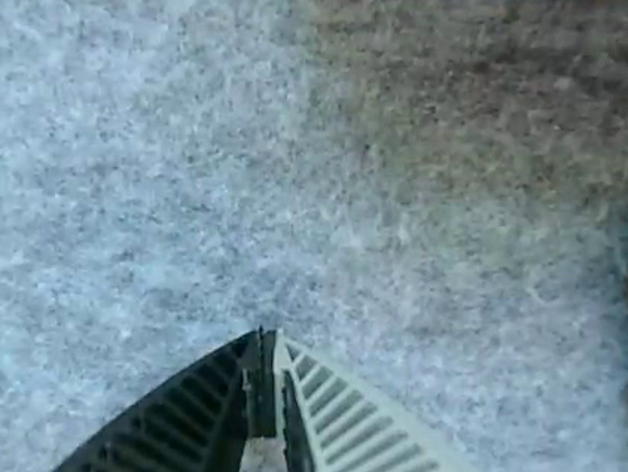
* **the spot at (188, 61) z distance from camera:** 11.3 centimetres
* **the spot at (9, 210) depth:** 11.3 centimetres
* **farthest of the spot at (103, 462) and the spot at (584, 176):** The spot at (584, 176)
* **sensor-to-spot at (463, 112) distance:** 11.5 centimetres
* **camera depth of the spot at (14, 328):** 11.5 centimetres
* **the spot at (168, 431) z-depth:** 9.7 centimetres
